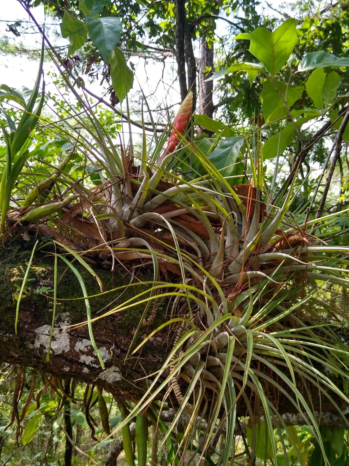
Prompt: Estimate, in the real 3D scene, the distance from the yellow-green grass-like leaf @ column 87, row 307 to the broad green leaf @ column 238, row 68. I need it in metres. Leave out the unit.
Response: 0.524

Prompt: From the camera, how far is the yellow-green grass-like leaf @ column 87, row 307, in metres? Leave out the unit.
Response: 0.484

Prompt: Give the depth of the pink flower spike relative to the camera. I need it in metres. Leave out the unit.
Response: 0.668

